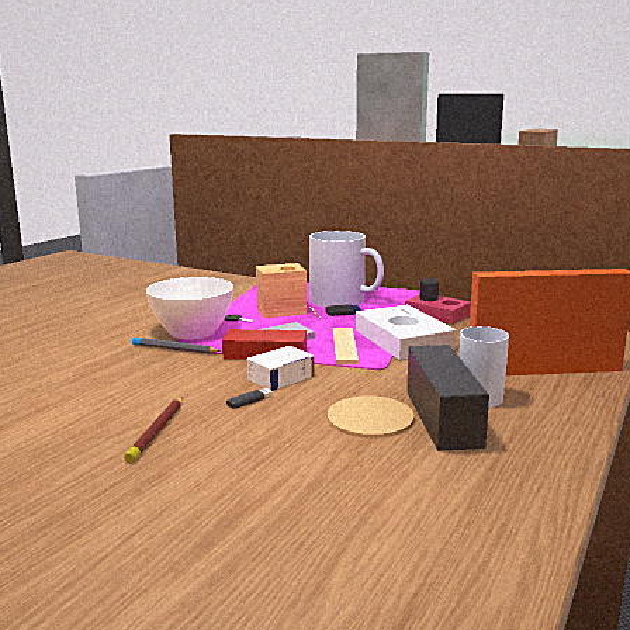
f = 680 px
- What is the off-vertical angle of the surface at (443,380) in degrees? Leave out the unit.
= 90
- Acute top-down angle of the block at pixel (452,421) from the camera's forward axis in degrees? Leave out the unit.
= 5
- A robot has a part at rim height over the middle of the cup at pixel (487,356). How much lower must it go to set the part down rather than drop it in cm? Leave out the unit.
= 6.7
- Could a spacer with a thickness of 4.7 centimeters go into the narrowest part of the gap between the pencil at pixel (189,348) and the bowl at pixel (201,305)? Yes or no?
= no
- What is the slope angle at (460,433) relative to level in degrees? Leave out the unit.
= 90
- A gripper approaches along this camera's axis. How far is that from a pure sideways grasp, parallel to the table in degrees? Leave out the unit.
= 18
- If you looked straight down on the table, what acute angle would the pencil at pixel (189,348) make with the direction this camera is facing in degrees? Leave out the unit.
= 71
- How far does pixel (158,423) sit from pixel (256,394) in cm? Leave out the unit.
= 11.2
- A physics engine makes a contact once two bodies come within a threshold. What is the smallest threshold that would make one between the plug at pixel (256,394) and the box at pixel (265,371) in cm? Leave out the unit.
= 0.6
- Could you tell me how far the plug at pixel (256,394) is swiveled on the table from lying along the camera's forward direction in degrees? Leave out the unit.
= 50
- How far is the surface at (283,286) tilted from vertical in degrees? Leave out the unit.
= 0
